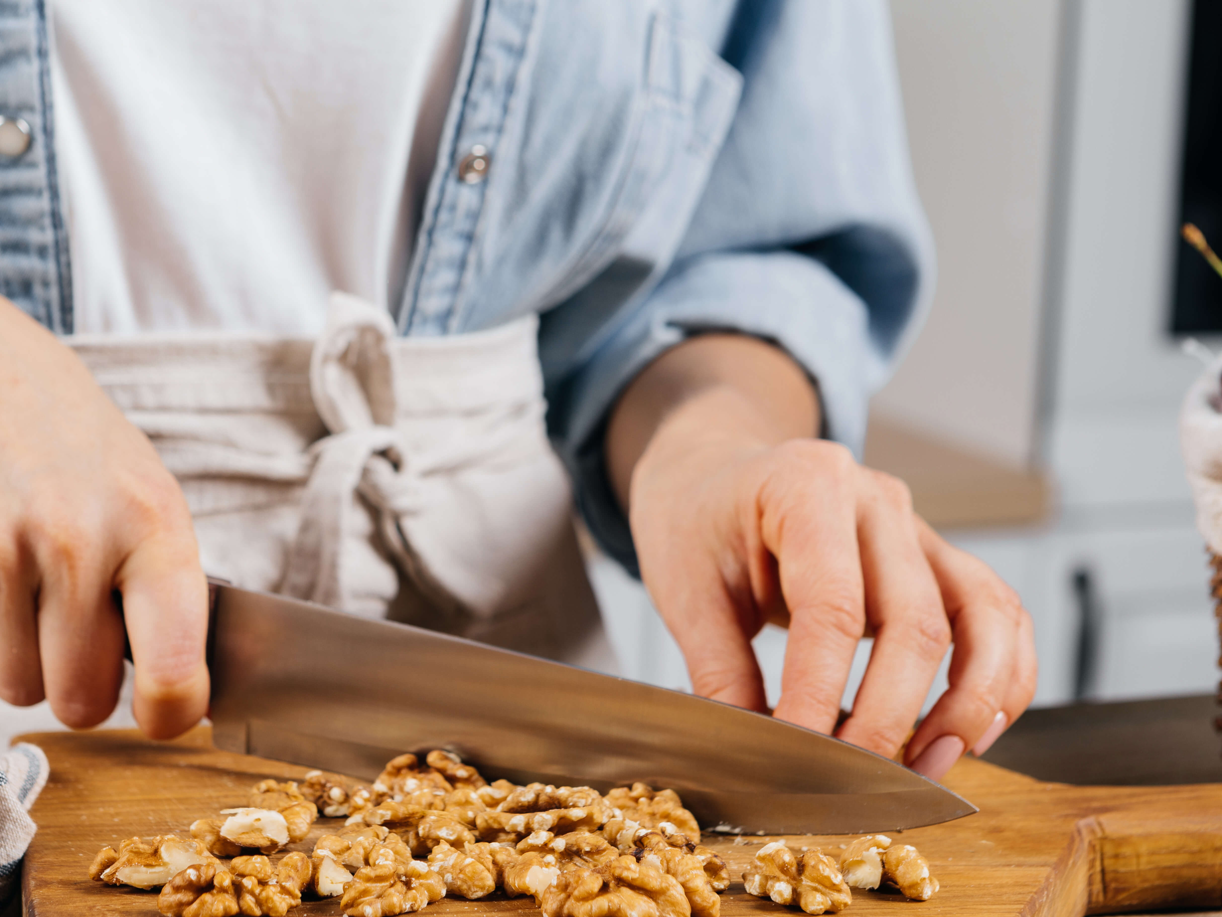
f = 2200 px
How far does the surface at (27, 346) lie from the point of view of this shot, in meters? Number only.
0.622

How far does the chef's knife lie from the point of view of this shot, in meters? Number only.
0.634

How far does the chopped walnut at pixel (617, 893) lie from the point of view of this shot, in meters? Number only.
0.541

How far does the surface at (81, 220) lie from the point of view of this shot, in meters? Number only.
0.699

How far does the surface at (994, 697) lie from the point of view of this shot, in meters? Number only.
0.632

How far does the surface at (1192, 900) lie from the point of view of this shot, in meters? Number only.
0.613

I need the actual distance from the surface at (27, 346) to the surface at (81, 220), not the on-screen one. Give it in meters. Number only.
0.090

